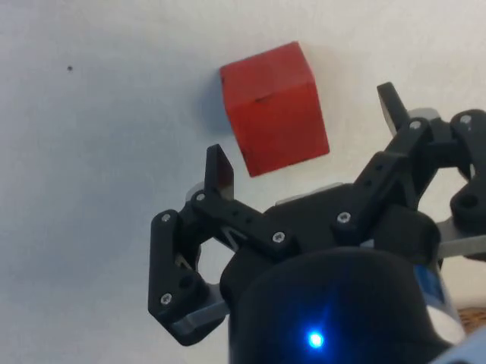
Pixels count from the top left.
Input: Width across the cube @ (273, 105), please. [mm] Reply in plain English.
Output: The real width of the cube @ (273, 105) is roughly 47 mm.
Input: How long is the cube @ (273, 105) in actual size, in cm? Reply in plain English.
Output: The estimate for the length of the cube @ (273, 105) is 6.6 cm.
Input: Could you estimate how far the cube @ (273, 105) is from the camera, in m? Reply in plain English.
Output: Along the camera's viewing axis, the cube @ (273, 105) is 0.239 m out.
